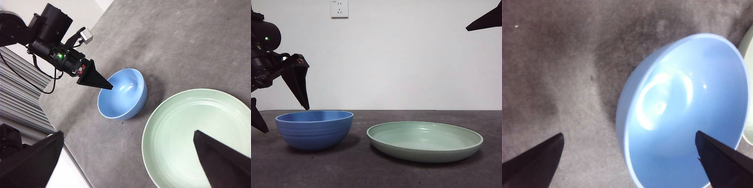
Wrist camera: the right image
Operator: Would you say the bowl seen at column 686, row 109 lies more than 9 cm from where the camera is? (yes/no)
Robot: yes
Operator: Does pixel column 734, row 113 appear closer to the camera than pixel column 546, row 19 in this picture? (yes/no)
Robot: no
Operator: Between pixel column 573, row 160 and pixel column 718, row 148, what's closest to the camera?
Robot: pixel column 718, row 148
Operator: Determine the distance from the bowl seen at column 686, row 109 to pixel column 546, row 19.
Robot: 16 cm
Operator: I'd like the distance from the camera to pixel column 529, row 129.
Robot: 14 cm
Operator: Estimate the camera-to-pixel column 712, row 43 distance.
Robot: 14 cm
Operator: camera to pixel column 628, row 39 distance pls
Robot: 16 cm
